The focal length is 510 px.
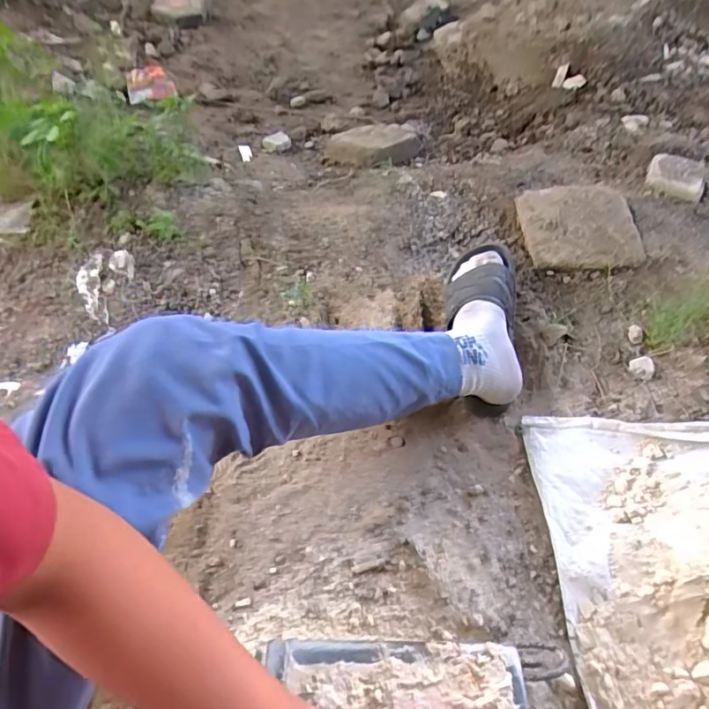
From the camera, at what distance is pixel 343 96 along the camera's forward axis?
5.903ft

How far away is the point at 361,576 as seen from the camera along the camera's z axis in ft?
2.09

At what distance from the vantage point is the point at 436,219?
106.1cm

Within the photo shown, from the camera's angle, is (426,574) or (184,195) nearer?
(426,574)

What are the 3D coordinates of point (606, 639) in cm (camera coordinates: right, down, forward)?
(28.9, 32.8, 58.4)

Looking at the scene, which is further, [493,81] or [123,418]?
[493,81]

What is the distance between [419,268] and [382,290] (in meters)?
0.09

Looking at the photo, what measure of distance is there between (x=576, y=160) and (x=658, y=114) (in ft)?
1.13

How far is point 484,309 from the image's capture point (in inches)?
29.78

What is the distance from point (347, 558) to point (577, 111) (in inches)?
53.77

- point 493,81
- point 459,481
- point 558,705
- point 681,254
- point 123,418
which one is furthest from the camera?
point 493,81

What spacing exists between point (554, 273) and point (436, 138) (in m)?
0.88

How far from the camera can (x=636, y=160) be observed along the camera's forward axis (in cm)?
117.4

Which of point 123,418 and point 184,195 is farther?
point 184,195

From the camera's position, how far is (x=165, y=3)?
204.3 centimetres

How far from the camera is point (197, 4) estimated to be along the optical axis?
2015 millimetres

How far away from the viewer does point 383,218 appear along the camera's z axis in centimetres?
101.8

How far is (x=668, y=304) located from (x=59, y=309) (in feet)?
3.37

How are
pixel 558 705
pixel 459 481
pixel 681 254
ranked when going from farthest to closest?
pixel 681 254 → pixel 459 481 → pixel 558 705

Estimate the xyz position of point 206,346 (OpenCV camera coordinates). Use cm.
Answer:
(-14.2, -0.8, 48.9)

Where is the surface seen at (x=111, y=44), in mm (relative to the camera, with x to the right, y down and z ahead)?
(-689, -879, 1442)

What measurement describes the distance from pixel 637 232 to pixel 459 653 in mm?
803

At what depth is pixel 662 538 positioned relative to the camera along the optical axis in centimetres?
63.9
